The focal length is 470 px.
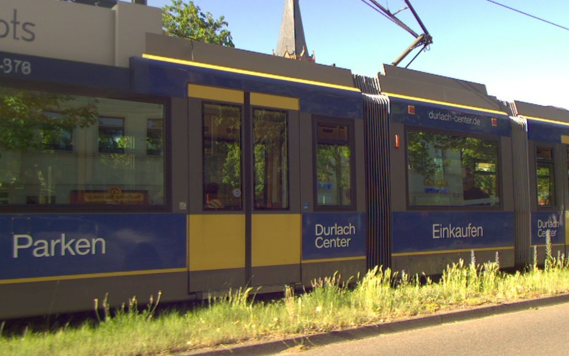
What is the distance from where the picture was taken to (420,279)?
21.1 ft

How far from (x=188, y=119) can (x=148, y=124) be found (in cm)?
257

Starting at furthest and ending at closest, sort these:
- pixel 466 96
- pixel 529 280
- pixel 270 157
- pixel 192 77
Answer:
pixel 466 96 → pixel 529 280 → pixel 270 157 → pixel 192 77

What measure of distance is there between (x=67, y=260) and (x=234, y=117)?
4172 mm

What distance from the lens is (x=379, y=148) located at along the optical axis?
712 cm

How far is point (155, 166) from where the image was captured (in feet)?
17.6

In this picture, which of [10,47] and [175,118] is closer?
[10,47]

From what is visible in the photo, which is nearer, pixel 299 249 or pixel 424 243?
pixel 299 249

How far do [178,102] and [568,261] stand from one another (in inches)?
303

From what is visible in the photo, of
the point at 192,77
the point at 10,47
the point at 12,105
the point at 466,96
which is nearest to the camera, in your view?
the point at 10,47

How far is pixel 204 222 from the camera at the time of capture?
5507mm

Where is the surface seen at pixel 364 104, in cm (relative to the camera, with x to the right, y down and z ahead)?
(116, -103, 696)

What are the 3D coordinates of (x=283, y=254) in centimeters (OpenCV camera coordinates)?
(-2, 95, 610)

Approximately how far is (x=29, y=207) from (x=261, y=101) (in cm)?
291

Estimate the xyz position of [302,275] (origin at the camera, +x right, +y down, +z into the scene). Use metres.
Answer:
(0.23, 1.24, 6.26)

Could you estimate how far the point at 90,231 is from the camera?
16.1 feet

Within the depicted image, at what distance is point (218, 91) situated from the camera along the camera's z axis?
5.79 meters

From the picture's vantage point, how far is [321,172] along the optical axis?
644 centimetres

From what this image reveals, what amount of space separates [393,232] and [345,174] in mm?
1184

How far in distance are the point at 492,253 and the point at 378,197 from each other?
2.29 m

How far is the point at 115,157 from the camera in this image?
200 inches

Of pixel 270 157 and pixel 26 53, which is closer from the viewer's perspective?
pixel 26 53

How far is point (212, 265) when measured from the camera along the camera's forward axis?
5632 millimetres
